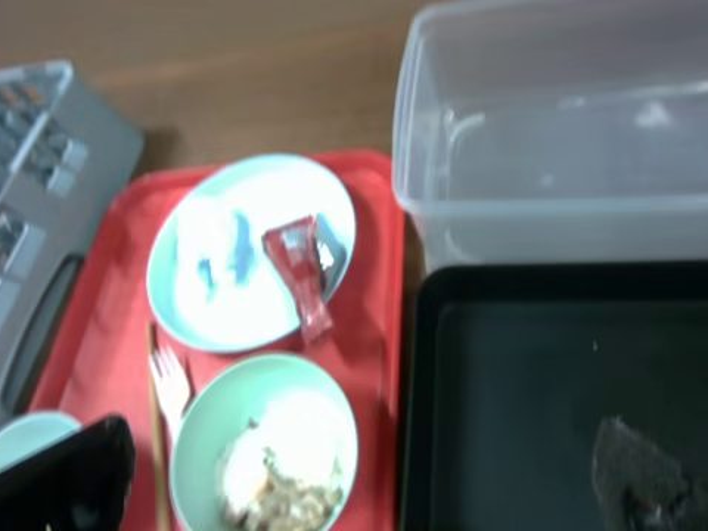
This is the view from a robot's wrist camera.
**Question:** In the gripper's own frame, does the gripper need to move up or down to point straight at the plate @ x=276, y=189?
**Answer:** down

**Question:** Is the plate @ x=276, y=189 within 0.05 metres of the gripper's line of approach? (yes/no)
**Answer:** no

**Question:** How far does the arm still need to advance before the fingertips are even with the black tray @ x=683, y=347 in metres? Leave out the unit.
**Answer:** 0.177

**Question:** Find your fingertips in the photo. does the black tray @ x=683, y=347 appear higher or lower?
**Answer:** higher

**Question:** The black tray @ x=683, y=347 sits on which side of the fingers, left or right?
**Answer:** right

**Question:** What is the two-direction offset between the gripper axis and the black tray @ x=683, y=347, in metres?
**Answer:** right by 0.199, then down by 0.098

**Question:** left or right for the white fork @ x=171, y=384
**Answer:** left

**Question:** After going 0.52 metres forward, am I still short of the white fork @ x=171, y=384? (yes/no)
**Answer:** no

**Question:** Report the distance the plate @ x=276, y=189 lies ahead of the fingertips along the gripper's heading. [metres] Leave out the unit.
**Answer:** 0.347

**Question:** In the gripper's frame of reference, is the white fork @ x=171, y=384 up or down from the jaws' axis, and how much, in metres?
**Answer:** down by 0.166

